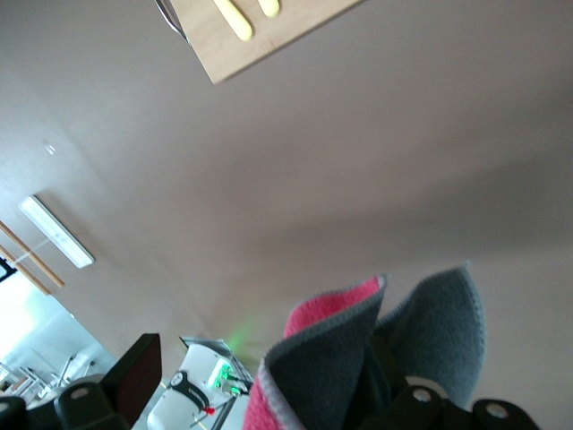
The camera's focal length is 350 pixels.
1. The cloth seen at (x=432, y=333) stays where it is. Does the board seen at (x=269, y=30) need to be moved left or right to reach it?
Right.
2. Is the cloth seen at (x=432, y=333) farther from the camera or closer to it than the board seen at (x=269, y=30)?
Closer.
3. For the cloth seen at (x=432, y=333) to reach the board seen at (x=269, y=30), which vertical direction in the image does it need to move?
Up.
